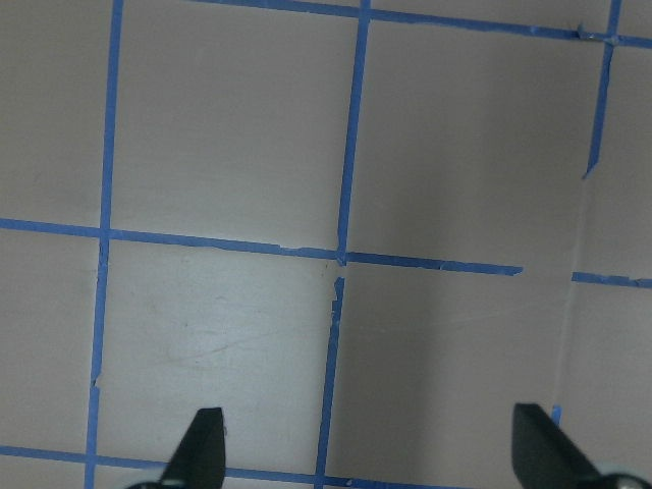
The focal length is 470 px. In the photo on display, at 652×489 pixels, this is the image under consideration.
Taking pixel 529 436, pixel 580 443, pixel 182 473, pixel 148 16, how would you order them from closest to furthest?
1. pixel 182 473
2. pixel 529 436
3. pixel 148 16
4. pixel 580 443

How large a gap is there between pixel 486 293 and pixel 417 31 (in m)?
0.270

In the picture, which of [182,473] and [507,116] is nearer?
[182,473]

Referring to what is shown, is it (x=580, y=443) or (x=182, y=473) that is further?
(x=580, y=443)

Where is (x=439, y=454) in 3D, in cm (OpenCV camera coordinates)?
(11.6, 21.9, 49.6)

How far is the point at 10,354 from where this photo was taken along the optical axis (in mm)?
483

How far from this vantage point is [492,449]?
1.626 ft

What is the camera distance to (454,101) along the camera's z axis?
1.530 ft

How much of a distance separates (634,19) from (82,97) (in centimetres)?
54.7

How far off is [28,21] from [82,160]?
142 mm

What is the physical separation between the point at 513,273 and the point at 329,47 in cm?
29.1

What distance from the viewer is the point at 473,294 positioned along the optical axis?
0.482 m

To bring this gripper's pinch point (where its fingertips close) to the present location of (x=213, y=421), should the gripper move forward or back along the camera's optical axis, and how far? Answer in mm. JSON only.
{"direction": "back", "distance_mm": 25}

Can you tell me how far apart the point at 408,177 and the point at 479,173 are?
0.071 meters

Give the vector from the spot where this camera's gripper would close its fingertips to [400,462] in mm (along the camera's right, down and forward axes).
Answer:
(63, 169, 336)

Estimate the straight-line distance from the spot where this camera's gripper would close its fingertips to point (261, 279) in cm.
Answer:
33.0

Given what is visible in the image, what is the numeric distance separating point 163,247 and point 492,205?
13.13 inches

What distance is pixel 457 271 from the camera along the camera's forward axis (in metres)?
0.480

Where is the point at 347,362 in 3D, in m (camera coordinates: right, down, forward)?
(0.020, 0.119, 0.487)

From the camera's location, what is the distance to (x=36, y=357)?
19.04 inches

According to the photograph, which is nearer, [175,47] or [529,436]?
[529,436]

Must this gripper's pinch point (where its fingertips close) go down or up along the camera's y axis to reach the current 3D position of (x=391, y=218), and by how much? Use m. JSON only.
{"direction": "up", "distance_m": 0.086}

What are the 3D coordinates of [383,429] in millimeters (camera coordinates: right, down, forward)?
(57, 191, 493)

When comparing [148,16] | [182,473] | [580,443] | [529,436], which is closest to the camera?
[182,473]

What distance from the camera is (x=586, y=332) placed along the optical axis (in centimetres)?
48.6

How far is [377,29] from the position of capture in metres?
0.460

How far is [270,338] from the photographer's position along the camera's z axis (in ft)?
1.588
